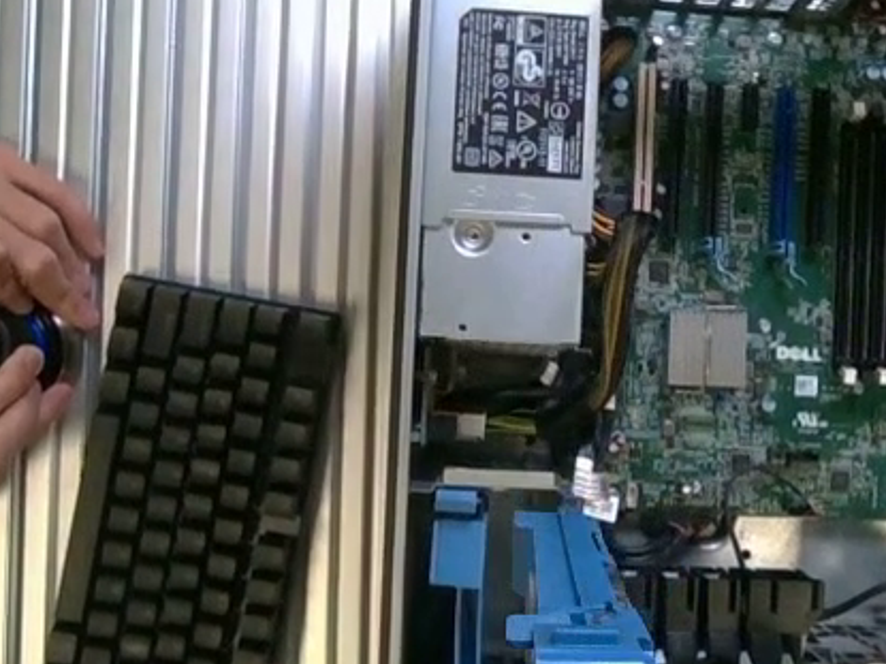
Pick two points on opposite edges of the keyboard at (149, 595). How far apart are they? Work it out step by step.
Actual size ≈ 12.0 cm
Edges: (63, 578), (281, 621)
Size in the image = √((281 − 63)² + (621 − 578)²) = 222 px
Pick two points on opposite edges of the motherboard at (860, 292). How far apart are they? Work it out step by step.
Actual size ≈ 28.7 cm
Edges: (858, 21), (862, 517)
Size in the image = √((862 − 858)² + (517 − 21)²) = 496 px
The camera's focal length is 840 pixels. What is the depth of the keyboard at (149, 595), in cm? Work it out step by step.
Distance = focal length × actual size / size in the image = 840 × 12.0 / 222 = 45.4 cm
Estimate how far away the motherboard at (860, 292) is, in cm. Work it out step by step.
Distance = focal length × actual size / size in the image = 840 × 28.7 / 496 = 48.6 cm
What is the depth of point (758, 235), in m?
0.48
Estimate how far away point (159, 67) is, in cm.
48.3
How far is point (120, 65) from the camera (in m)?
0.48
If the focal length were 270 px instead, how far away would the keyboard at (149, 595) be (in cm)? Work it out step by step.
Distance = focal length × actual size / size in the image = 270 × 12.0 / 222 = 14.6 cm
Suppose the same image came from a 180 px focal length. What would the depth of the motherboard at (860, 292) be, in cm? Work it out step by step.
Distance = focal length × actual size / size in the image = 180 × 28.7 / 496 = 10.4 cm
